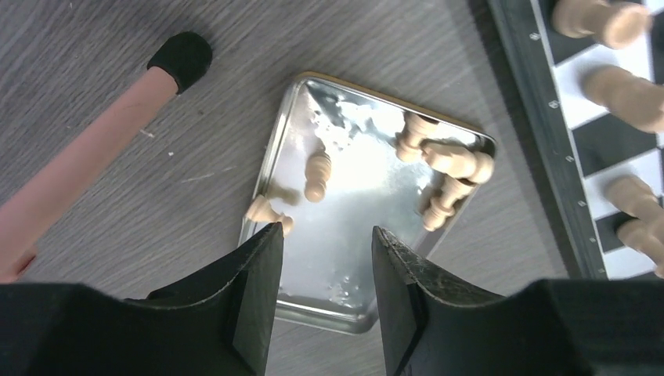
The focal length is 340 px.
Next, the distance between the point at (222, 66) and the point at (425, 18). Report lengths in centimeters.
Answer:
About 9.9 cm apart.
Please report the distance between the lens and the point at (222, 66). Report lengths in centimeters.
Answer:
Looks like 16.5 cm.
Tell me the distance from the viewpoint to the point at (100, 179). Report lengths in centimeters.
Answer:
I'd estimate 20.5 cm.
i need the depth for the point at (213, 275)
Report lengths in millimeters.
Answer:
The depth is 87 mm.
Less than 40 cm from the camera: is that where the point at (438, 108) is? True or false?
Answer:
True
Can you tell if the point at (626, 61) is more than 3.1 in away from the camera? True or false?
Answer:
True
